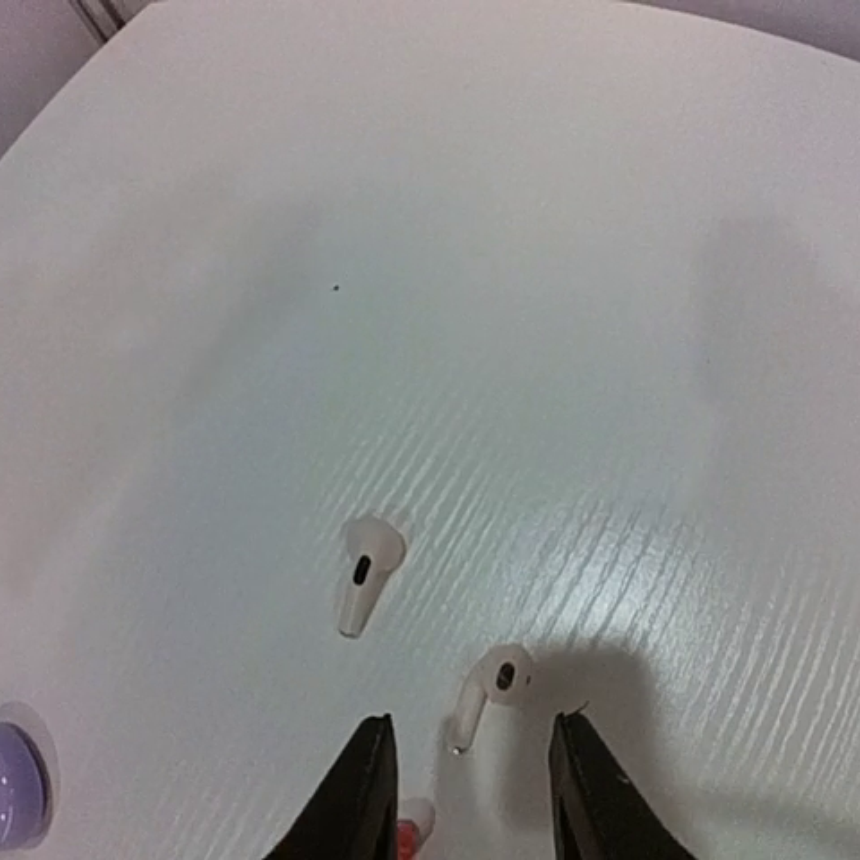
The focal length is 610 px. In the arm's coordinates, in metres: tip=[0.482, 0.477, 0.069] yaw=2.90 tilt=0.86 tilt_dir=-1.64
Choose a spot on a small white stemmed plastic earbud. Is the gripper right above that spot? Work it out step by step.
Small white stemmed plastic earbud: at (500, 679)
Where the gripper would land: (515, 720)
Error right in the picture ≈ -0.004 m
Error up in the picture ≈ 0.010 m
Picture right, in the arm's axes = (cos(yaw), sin(yaw)) = (cos(2.90), sin(2.90)) = (-0.971, 0.239)
Picture up, in the arm's axes = (-sin(yaw), cos(yaw)) = (-0.239, -0.971)
Move = error right · picture right + error up · picture up = -0.004 · (-0.971, 0.239) + 0.010 · (-0.239, -0.971) = (0.001, -0.011) m
Target = tip + move = (0.482, 0.477) + (0.001, -0.011) = (0.483, 0.466) m
Length of the move = √(0.001² + (-0.011)²) = 0.011 m
Lined up (within 0.02 m)? 0.011 < 0.02, so yes
